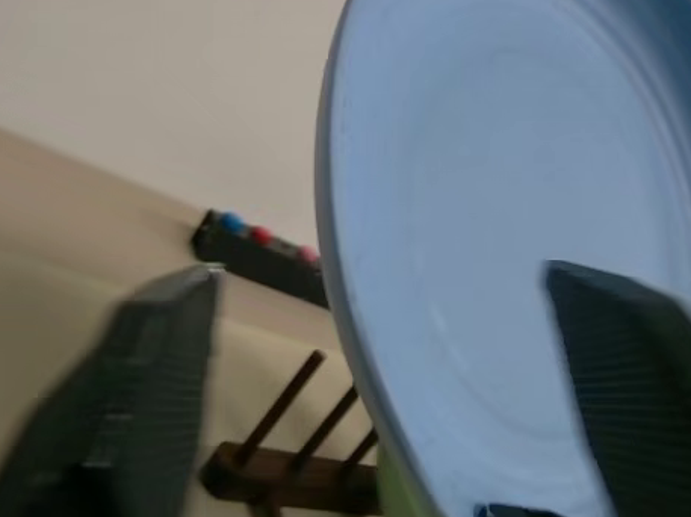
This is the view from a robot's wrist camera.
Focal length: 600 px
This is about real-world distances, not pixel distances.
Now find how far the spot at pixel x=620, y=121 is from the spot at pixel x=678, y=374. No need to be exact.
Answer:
175 mm or so.
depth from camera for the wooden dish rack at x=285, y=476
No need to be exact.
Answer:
The depth is 334 mm.
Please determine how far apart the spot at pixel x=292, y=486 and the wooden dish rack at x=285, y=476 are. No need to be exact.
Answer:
About 6 mm.
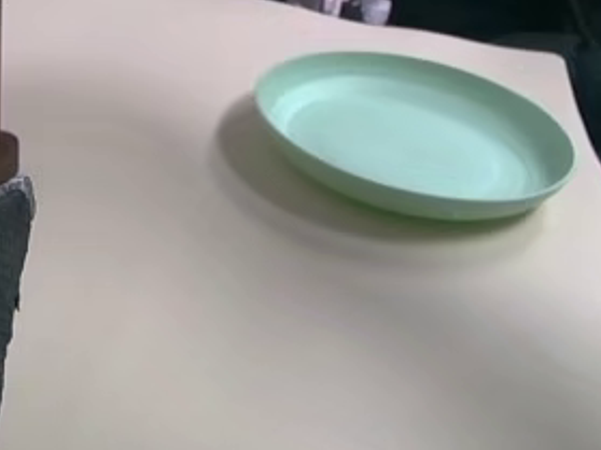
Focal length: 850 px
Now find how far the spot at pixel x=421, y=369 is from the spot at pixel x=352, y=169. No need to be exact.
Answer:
158 mm or so.
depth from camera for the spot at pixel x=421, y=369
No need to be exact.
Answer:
The depth is 344 mm.
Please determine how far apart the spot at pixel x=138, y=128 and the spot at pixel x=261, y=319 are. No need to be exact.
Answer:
About 173 mm.
